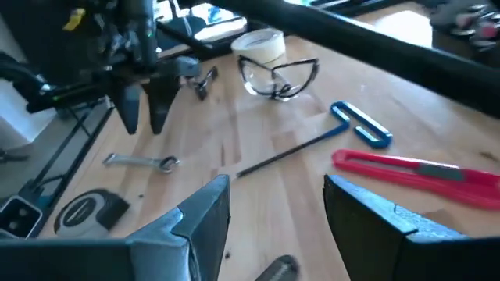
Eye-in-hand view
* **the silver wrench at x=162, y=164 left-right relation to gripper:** left
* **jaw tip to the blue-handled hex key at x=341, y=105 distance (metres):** 0.278
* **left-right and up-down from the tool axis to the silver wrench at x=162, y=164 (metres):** 0.145 to the left, 0.103 down
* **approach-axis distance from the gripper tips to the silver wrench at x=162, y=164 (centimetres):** 23.3
